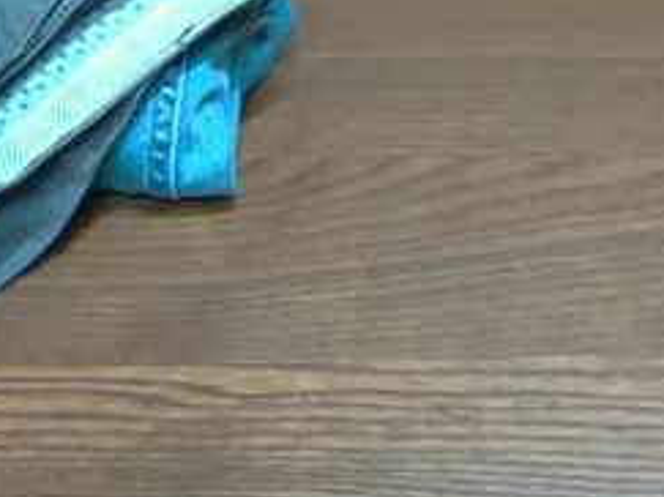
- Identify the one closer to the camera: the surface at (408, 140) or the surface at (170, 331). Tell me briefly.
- The surface at (170, 331) is the nearer one.
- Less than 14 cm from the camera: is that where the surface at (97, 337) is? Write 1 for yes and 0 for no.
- 0
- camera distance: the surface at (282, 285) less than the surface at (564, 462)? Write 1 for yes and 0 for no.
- 0
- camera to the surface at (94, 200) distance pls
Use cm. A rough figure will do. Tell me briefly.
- The camera is 39 cm from the surface at (94, 200).
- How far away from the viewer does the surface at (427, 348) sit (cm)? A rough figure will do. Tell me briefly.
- The depth is 32 cm.
